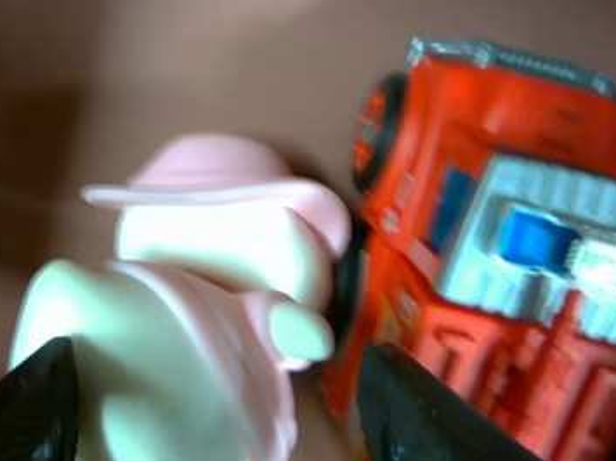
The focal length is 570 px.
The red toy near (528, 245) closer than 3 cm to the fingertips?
no

